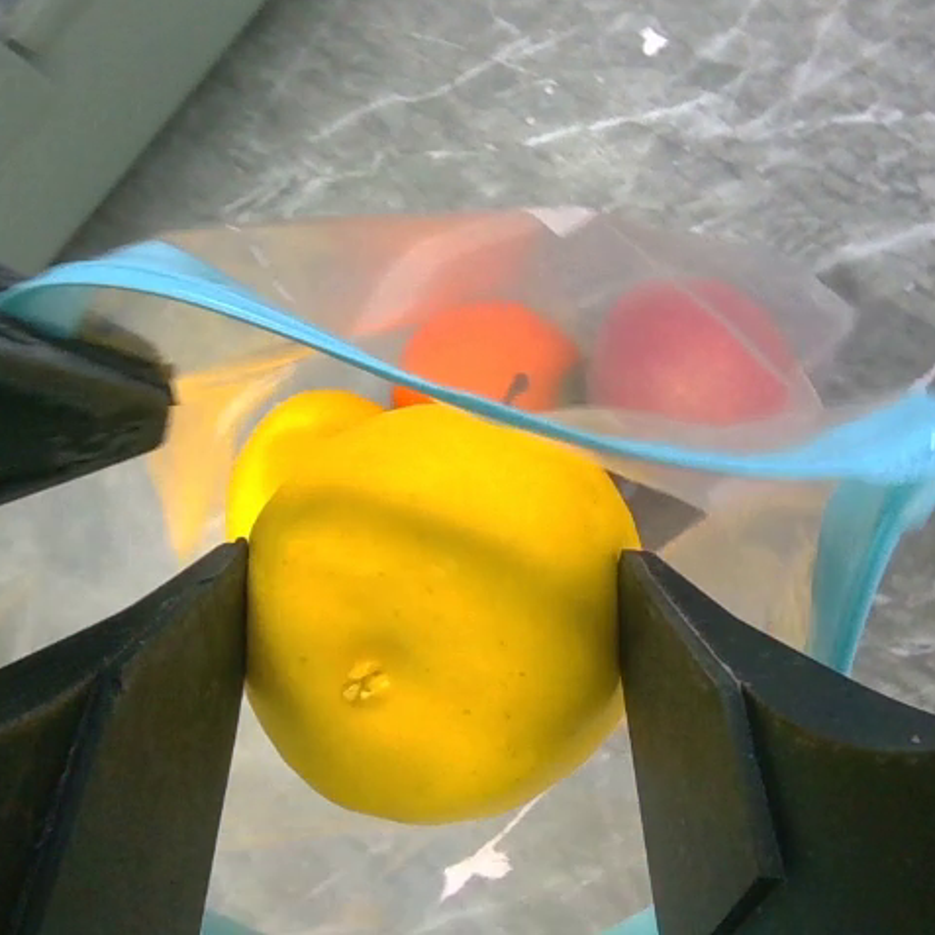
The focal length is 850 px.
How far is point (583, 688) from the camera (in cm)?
13.4
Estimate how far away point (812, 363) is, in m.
0.339
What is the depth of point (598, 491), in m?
0.148
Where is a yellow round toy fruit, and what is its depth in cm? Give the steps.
Pixel: (424, 671)
Opposite edges: (434, 400), (434, 824)
Apparent size = 824 - 400 = 424 px
Real size: about 6.9 cm
Distance from the camera = focal length * real size / apparent size = 850 * 6.9 / 424 = 13.8 cm
